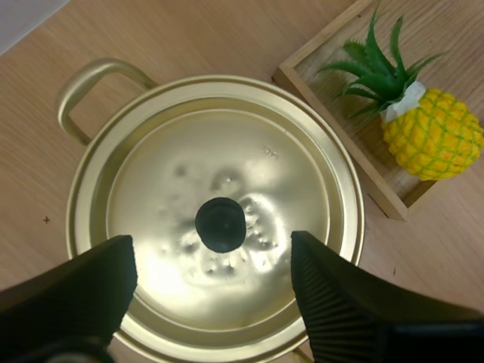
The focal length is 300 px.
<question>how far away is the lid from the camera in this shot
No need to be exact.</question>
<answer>17 cm</answer>
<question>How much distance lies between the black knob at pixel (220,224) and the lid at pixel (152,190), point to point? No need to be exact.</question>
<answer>5 cm</answer>
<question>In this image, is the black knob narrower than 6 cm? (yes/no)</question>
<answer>yes</answer>
